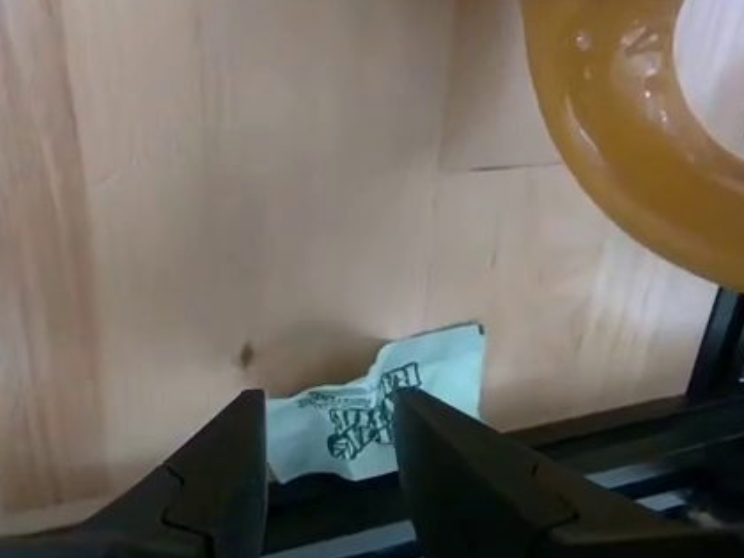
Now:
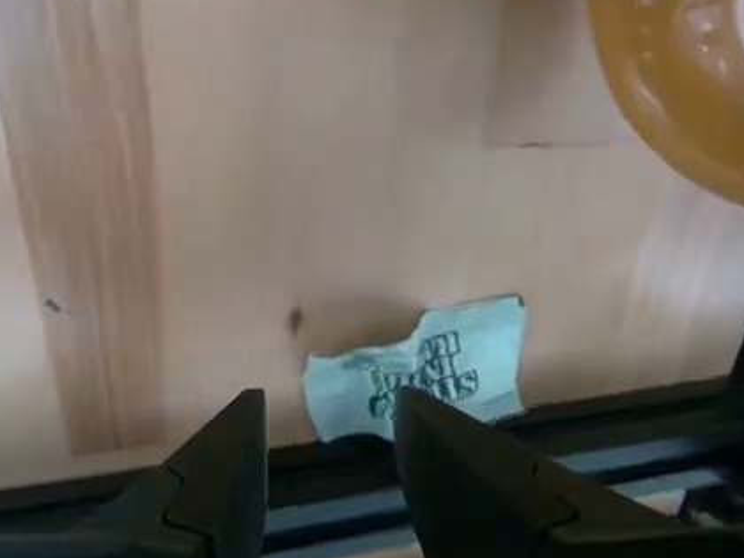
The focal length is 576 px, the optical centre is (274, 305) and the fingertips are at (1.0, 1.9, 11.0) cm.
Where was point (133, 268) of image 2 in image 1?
[68, 307]
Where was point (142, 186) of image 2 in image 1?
[73, 218]
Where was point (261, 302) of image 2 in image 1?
[210, 338]
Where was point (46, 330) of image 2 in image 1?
out of view
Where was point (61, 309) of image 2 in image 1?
out of view
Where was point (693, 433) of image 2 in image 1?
[663, 456]
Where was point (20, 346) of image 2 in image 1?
out of view
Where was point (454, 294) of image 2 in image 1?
[412, 325]
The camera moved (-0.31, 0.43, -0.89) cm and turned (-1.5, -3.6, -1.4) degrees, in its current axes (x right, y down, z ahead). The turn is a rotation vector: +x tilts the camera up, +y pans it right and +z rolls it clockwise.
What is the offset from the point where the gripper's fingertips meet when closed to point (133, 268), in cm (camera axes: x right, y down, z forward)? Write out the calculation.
In image 1: (68, 307)
Lens distortion: small
Corrected for the turn = (68, 307) rotated by (1.5, 3.6, 1.4) degrees = (108, 288)
Disparity in x = 108 − 133 = -25 px
Pixels from centre = 108 − 274 = -166 px
Depth = (focal length × move right − pixels from centre × move ahead) ÷ disparity = (576 × (-0.31) − (-166) × (-0.89)) ÷ (-25) = (-178.56 − 147.74) ÷ (-25) = -326.3 ÷ (-25) = 13.1 cm
Right of the camera = (x − centre x) × depth ÷ focal length = (133 − 274) × 13.1 ÷ 576 = -3.2 cm
Down from the camera = (y − centre y) × depth ÷ focal length = (268 − 305) × 13.1 ÷ 576 = -0.8 cm
From the fingertips = (right, down, depth) − fingertips = (-3.2, -0.8, 13.1) − (1.0, 1.9, 11.0) = (-4.2, -2.7, 2.1) cm
Would closing now pinch that exact spot? no
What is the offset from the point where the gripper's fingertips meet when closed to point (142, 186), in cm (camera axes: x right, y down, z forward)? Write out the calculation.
In image 1: (73, 218)
Lens distortion: small
Corrected for the turn = (73, 218) rotated by (1.5, 3.6, 1.4) degrees = (114, 200)
Disparity in x = 114 − 142 = -28 px
Pixels from centre = 114 − 274 = -160 px
Depth = (focal length × move right − pixels from centre × move ahead) ÷ disparity = (576 × (-0.31) − (-160) × (-0.89)) ÷ (-28) = (-178.56 − 142.4) ÷ (-28) = -320.96 ÷ (-28) = 11.5 cm
Right of the camera = (x − centre x) × depth ÷ focal length = (142 − 274) × 11.5 ÷ 576 = -2.6 cm
Down from the camera = (y − centre y) × depth ÷ focal length = (186 − 305) × 11.5 ÷ 576 = -2.4 cm
From the fingertips = (right, down, depth) − fingertips = (-2.6, -2.4, 11.5) − (1.0, 1.9, 11.0) = (-3.6, -4.3, 0.5) cm
Would closing now pinch that exact spot? no
